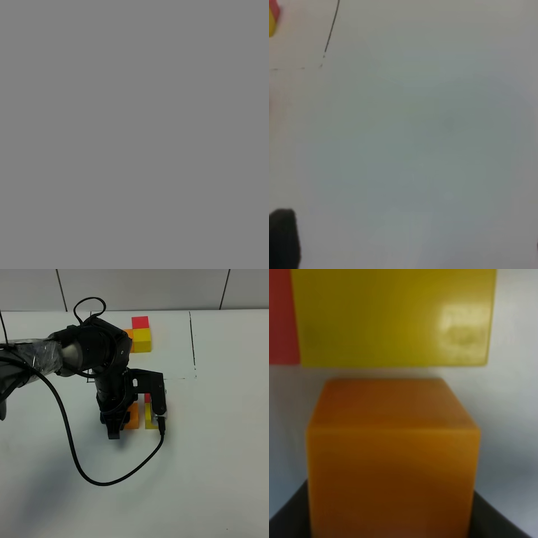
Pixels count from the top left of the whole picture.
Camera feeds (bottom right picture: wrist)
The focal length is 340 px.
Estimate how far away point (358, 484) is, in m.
0.08
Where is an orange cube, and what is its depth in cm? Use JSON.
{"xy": [391, 454], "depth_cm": 7.9}
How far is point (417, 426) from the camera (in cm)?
7.9
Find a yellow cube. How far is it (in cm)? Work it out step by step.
Location: (391, 316)
Opposite edges: (296, 318), (491, 318)
Apparent size = 491 − 296 = 195 px
Real size ≈ 4.1 cm
Depth = focal length × real size ÷ apparent size = 340 × 4.1 ÷ 195 = 7.1 cm
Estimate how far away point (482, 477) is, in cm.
12.6
